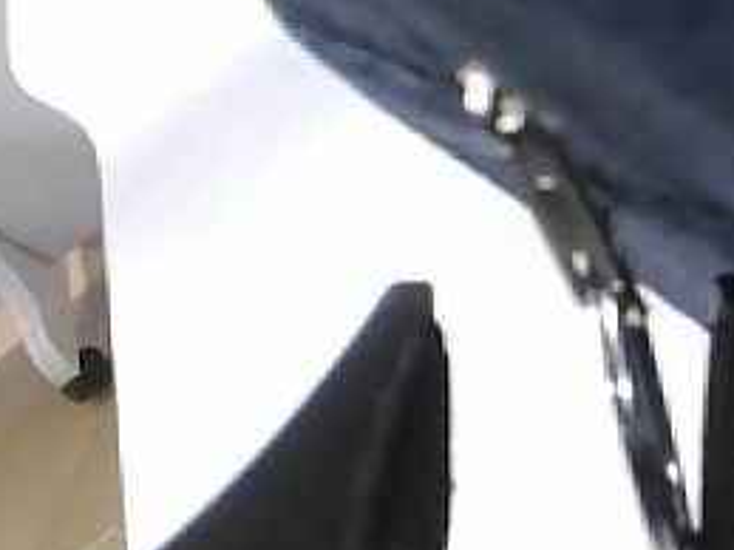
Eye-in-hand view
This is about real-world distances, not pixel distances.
Pixel (38, 168) lies at a distance from pixel (573, 486) of about 132.7 centimeters.
The vector from pixel (239, 352) to pixel (225, 41) has a length of 8.4 centimeters.
Measured point to point, pixel (477, 265) and pixel (386, 259) are 2.1 centimeters apart.
Relative to the camera, pixel (573, 486) sits at a depth of 20.2 centimeters.
The distance between the lens and pixel (386, 259) is 24.7 centimeters.
Between pixel (38, 168) and pixel (239, 352), the one that lies farther from the camera is pixel (38, 168).
The camera is separated from pixel (599, 398) by 20.5 centimeters.
